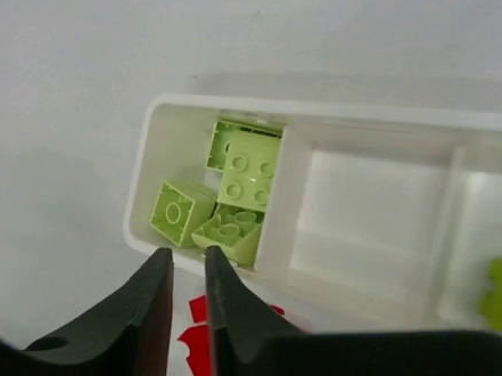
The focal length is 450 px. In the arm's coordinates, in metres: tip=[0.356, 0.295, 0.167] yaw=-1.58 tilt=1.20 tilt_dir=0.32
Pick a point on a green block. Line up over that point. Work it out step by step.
Green block: pixel (186, 203)
Going straight down, the gripper lands at: (350, 270)
Gap right in the picture ~ -0.083 m
Gap up in the picture ~ 0.043 m
Picture right, in the arm's axes = (cos(yaw), sin(yaw)) = (cos(-1.58), sin(-1.58)) = (-0.009, -1.000)
Picture up, in the arm's axes = (-sin(yaw), cos(yaw)) = (1.000, -0.009)
Move = gap right * picture right + gap up * picture up = -0.083 * (-0.009, -1.000) + 0.043 * (1.000, -0.009) = (0.044, 0.083) m
Goal = tip + move = (0.356, 0.295) + (0.044, 0.083) = (0.400, 0.378) m
Length of the move = sqrt(0.044**2 + 0.083**2) = 0.094 m
Already lined up (within 0.02 m)? 0.094 >= 0.02, so no
